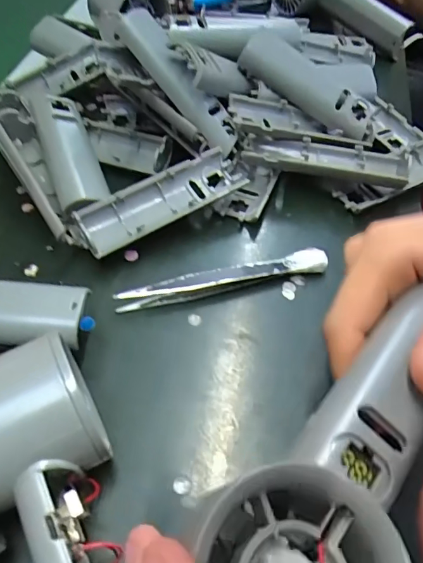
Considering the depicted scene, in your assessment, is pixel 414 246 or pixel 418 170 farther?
pixel 418 170

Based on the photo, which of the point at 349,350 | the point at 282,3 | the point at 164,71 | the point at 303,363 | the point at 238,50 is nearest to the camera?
the point at 349,350

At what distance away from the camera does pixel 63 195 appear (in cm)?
27.9

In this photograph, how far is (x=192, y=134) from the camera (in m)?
0.296

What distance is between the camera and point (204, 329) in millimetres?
246

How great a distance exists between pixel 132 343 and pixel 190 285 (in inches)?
1.74

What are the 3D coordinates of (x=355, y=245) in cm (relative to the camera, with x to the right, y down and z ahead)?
(6.4, -1.6, 20.2)

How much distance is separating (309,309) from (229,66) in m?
0.180

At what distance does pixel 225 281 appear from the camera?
0.253 m

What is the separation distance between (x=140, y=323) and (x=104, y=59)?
0.565 ft

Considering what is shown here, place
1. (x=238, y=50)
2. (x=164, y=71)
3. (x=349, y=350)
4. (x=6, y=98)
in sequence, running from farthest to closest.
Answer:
(x=238, y=50), (x=6, y=98), (x=164, y=71), (x=349, y=350)

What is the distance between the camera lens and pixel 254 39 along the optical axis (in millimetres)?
324

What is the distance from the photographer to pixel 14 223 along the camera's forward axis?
29.1cm

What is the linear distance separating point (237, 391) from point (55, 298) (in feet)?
0.335

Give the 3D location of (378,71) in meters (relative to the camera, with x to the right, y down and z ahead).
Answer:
(0.152, -0.191, 0.410)

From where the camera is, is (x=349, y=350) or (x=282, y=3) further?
(x=282, y=3)

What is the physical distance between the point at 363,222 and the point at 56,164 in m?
0.203

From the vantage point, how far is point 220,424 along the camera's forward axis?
0.215 meters

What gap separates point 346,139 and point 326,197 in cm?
4.8

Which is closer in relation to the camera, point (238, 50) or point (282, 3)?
point (238, 50)

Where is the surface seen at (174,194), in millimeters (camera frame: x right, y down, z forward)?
(-24, -56, 289)

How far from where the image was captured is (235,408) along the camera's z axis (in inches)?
8.65

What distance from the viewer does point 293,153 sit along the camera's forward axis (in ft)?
1.004
